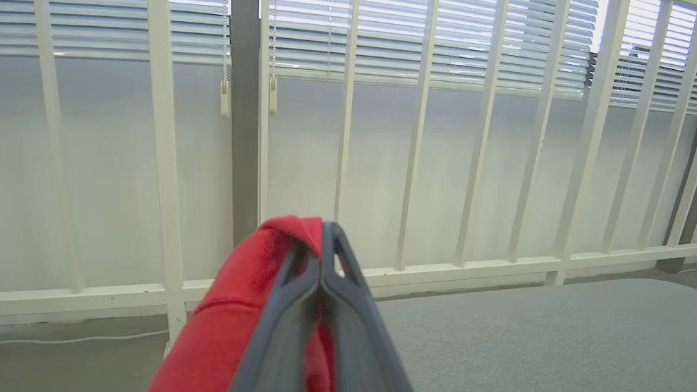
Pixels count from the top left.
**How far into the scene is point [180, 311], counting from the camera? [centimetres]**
78.9 centimetres.

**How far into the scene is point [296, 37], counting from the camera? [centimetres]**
80.5 centimetres.

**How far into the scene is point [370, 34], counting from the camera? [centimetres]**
86.7 centimetres.

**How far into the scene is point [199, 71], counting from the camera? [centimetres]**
87.8 centimetres.

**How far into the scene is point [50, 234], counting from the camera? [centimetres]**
84.6 centimetres.

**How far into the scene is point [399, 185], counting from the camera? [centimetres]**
113.5 centimetres.

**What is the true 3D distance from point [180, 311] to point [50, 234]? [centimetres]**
45.3 centimetres.

